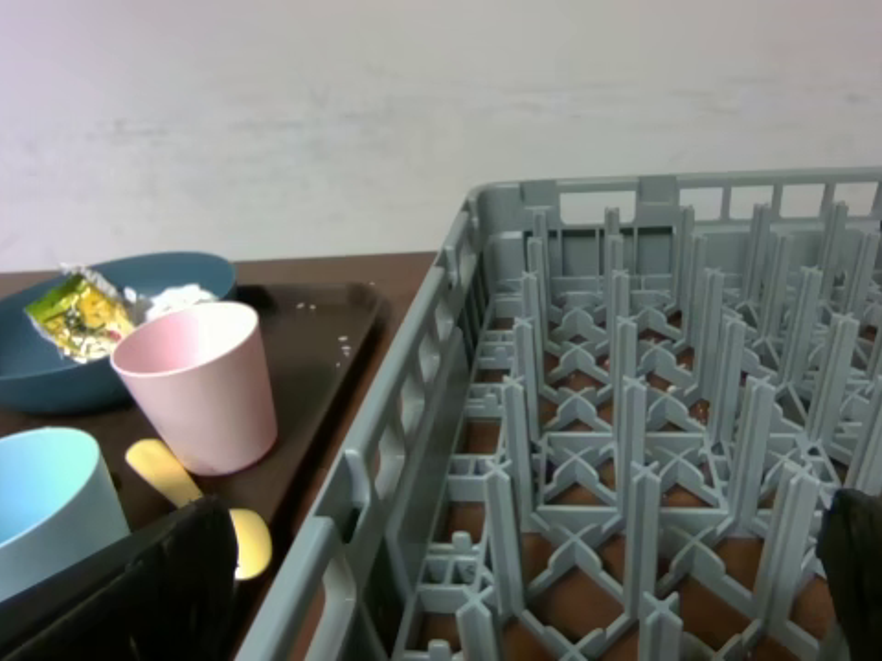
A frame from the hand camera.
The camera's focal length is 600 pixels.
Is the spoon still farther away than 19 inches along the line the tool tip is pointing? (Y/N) N.
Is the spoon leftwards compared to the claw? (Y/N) Y.
